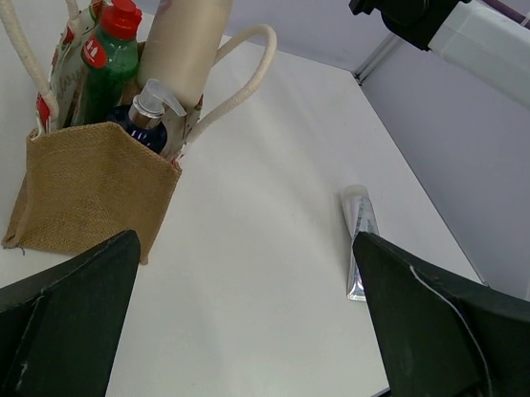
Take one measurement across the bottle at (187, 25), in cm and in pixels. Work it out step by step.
Actual size ≈ 6.1 cm
Edge pixels: (156, 15), (221, 37)
Size in pixels = √((221 - 156)² + (37 - 15)²) = 69 px
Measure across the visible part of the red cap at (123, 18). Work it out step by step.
Actual size ≈ 2.9 cm
Edge pixels: (103, 12), (138, 23)
Size in pixels = √((138 - 103)² + (23 - 12)²) = 37 px
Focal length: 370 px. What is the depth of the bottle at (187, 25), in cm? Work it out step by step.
Distance from the camera = focal length × actual size / size in pixels = 370 × 6.1 / 69 = 32.7 cm
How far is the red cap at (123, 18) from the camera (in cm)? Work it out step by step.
Distance from the camera = focal length × actual size / size in pixels = 370 × 2.9 / 37 = 29.0 cm
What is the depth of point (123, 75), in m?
0.331
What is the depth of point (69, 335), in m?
0.091
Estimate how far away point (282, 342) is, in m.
0.440
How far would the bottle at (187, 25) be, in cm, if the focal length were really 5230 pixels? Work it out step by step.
Distance from the camera = focal length × actual size / size in pixels = 5230 × 6.1 / 69 = 462.4 cm
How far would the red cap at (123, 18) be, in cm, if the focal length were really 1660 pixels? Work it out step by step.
Distance from the camera = focal length × actual size / size in pixels = 1660 × 2.9 / 37 = 130.1 cm
